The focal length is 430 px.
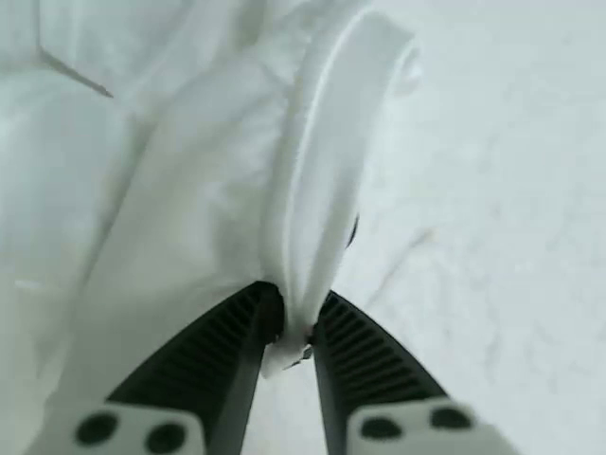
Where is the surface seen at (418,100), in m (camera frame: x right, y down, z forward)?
(0.052, -0.051, 0.184)

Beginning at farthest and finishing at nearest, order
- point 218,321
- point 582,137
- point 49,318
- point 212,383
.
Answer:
point 49,318
point 582,137
point 218,321
point 212,383

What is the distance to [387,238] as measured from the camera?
0.194 m

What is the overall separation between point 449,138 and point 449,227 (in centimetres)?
3.8

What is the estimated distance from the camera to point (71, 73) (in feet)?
0.653

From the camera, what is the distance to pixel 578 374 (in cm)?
19.5

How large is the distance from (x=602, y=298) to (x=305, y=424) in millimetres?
147

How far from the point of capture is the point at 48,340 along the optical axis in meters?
0.220

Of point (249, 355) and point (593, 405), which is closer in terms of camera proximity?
point (249, 355)

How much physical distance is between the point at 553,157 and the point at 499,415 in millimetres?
120

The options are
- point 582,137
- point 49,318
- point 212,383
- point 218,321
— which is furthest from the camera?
point 49,318

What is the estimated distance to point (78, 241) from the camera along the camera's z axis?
208mm

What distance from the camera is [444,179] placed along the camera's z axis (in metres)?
0.188

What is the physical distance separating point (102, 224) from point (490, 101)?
0.181 m

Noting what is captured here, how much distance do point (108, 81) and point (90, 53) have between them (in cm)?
1.5

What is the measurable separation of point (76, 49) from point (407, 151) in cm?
15.6

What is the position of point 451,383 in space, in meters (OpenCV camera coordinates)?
(0.072, 0.075, 0.202)

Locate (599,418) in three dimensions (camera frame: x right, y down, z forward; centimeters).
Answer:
(13.9, 9.1, 19.7)

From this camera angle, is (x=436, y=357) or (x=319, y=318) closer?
(x=319, y=318)

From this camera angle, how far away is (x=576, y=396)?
0.196m

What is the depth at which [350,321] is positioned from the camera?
0.112 m

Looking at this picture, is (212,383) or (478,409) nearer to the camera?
(212,383)

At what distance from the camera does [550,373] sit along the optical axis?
0.196m
